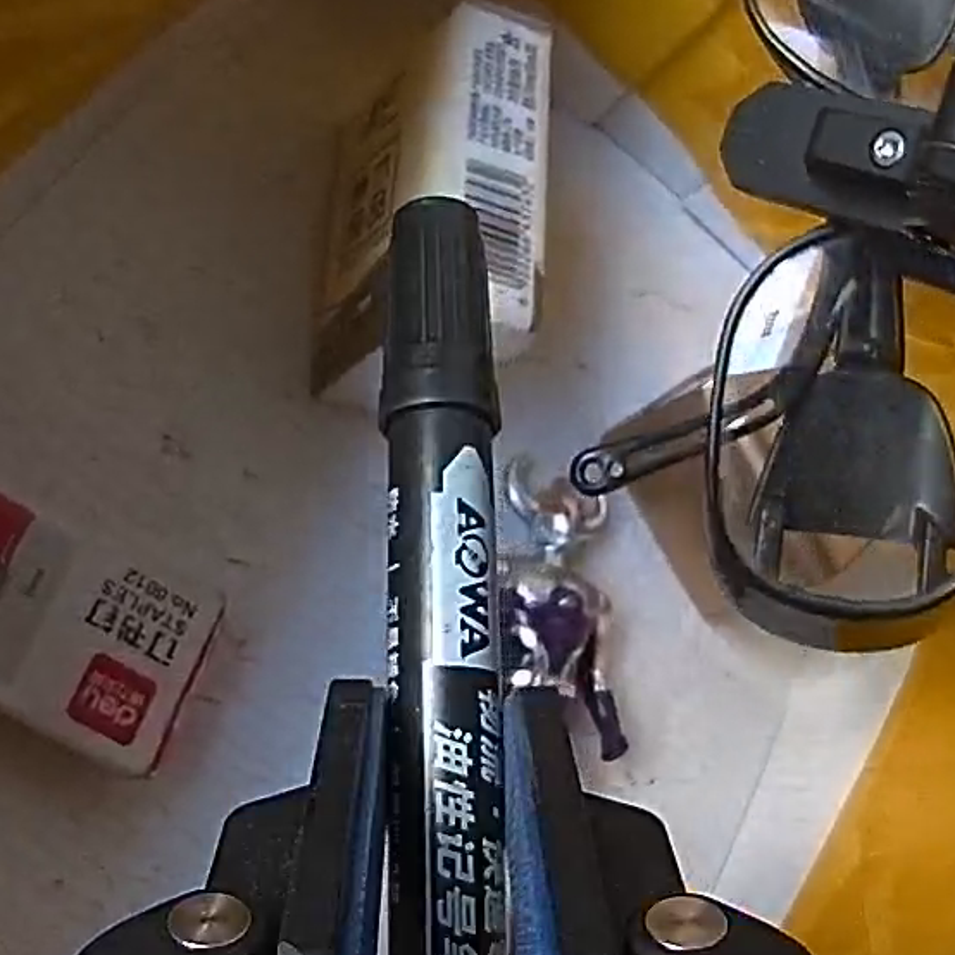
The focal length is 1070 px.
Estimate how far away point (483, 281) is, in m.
0.145
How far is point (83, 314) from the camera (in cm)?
20.4
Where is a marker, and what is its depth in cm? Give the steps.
Pixel: (443, 780)
Endpoints: (391, 718), (501, 717)
Size in the image = √((501 − 391)² + (718 − 717)²) = 110 px
Real size ≈ 1.2 cm
Distance from the camera = focal length × real size / size in the image = 1070 × 1.2 / 110 = 11.7 cm
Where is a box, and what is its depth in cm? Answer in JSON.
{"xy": [80, 633], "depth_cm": 17.2}
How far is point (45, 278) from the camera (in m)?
0.203
